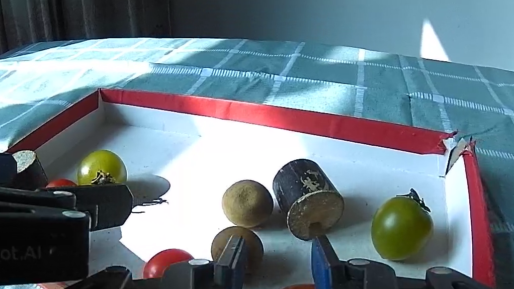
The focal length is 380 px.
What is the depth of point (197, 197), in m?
0.245
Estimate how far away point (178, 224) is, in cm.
22.3
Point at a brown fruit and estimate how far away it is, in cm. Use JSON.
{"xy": [247, 204], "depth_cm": 20.6}
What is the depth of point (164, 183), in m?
0.256
